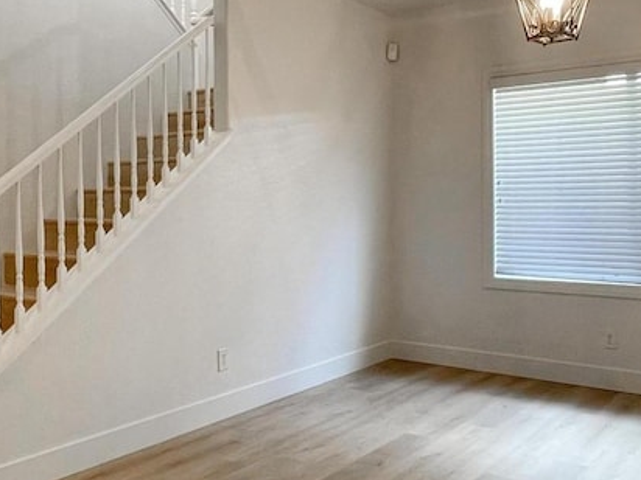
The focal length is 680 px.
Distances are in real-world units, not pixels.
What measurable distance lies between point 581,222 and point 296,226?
2046 millimetres

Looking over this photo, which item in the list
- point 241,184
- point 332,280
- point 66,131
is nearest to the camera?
point 66,131

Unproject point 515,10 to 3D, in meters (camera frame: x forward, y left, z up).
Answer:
(5.12, -1.43, 1.69)

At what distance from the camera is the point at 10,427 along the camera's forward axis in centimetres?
299

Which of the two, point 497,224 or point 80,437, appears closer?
point 80,437

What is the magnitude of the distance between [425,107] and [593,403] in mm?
2587

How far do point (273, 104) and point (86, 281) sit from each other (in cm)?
183

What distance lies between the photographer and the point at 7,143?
13.9 ft

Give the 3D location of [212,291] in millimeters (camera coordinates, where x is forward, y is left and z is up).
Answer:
(4047, 648, -308)

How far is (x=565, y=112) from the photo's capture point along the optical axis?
16.5 feet

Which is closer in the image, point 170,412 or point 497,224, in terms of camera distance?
point 170,412

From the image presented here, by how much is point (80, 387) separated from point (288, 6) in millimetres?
2829

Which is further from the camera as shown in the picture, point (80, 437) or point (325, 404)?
point (325, 404)

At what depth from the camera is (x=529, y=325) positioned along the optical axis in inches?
203

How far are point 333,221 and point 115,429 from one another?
2.31 meters

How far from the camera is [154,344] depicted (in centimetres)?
370

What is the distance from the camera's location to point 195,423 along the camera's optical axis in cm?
392

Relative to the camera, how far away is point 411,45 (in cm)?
566

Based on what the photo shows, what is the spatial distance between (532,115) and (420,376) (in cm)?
212

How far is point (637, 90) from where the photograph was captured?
4.75 m

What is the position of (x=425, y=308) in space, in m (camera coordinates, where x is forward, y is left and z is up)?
(5.64, -0.86, -0.56)

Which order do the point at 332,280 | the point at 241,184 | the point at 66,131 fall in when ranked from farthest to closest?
the point at 332,280
the point at 241,184
the point at 66,131

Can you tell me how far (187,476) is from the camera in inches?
127
